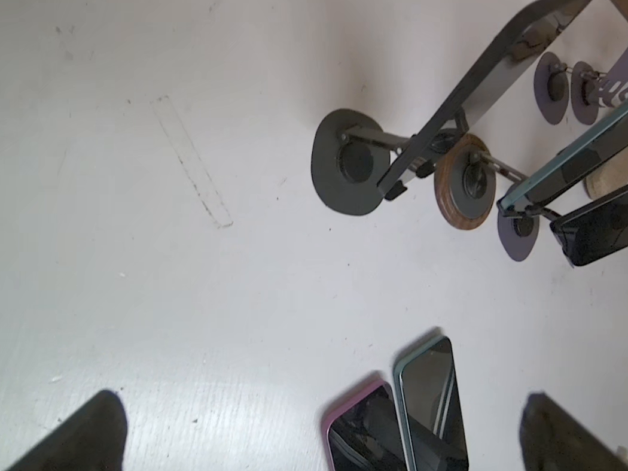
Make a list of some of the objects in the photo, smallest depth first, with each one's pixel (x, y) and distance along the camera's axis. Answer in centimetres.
black metal bracket: [377, 138]; 29.5 cm
round base phone stand: [551, 78]; 50.8 cm

